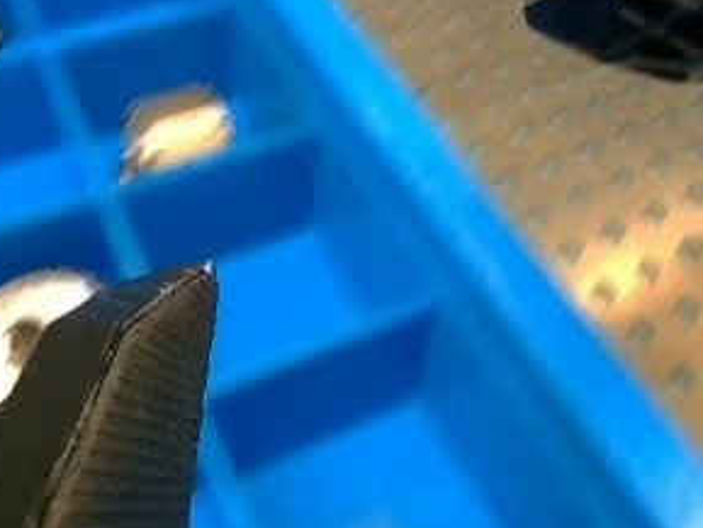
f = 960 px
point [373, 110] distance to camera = 0.208 meters
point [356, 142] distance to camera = 0.212 meters
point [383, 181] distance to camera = 0.205 meters
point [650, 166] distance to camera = 0.295 meters
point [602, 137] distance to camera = 0.303 meters
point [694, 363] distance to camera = 0.250 meters
